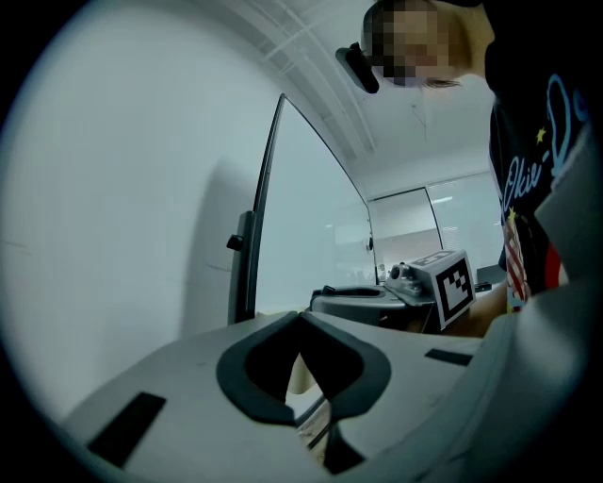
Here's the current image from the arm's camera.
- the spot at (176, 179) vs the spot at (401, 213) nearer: The spot at (176, 179).
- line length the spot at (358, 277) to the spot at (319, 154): 61.8 cm.
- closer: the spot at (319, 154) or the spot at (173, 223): The spot at (173, 223).
